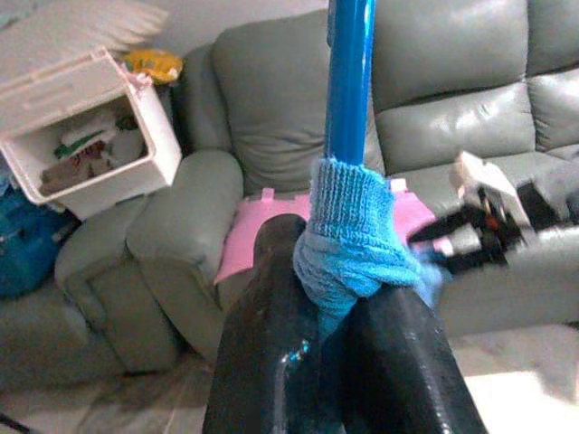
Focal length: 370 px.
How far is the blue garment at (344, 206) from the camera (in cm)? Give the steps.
Actual size ≈ 2.4 cm
Endpoints: (326, 158), (375, 291)
Apparent size = √((375 - 326)² + (291 - 158)²) = 142 px
Depth = focal length × actual size / apparent size = 370 × 2.4 / 142 = 6.3 cm
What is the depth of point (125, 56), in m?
1.19
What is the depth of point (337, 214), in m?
0.06
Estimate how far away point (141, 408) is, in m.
1.05
